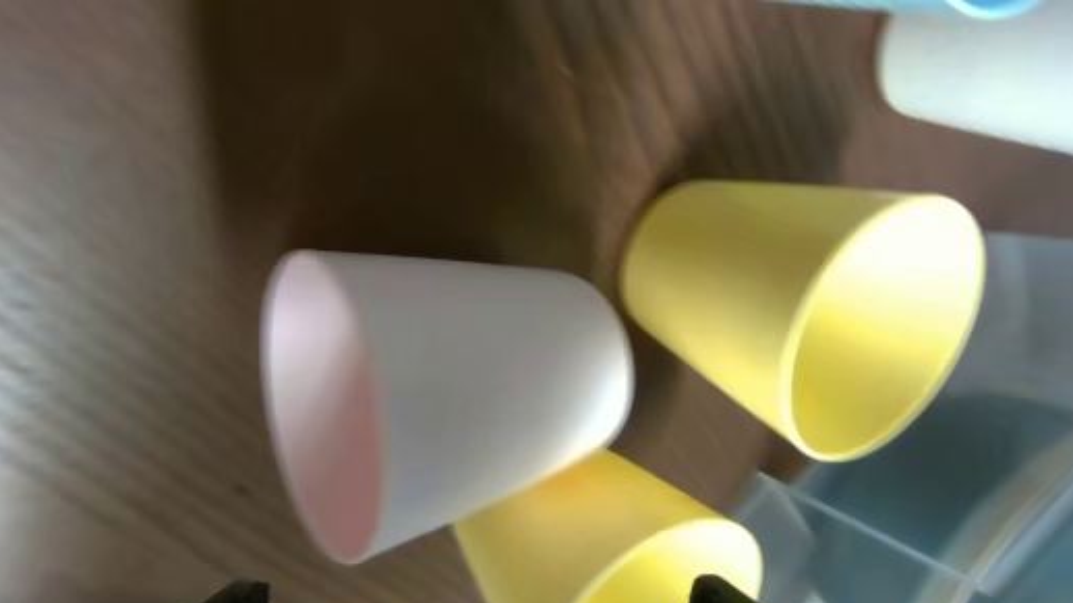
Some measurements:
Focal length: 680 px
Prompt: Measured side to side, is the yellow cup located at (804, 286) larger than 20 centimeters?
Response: No

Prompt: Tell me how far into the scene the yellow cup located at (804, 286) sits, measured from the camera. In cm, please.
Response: 16.3

